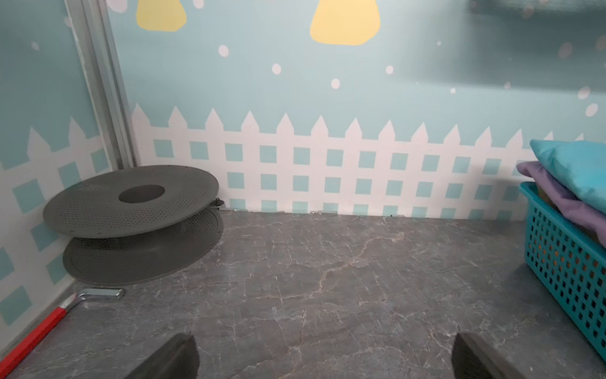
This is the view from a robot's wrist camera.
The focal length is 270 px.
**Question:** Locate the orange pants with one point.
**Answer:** no orange pants in this image

